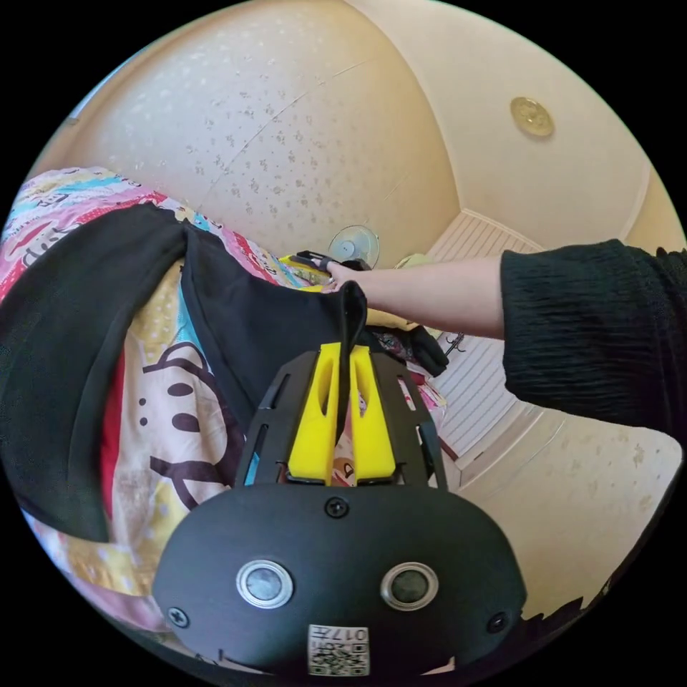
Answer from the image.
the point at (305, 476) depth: 6.0 centimeters
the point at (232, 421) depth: 18.2 centimeters
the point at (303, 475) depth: 6.0 centimeters
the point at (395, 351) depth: 76.4 centimeters
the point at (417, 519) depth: 4.2 centimeters
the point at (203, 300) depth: 29.8 centimeters
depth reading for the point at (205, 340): 24.2 centimeters
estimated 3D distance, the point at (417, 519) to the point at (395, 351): 74.2 centimeters
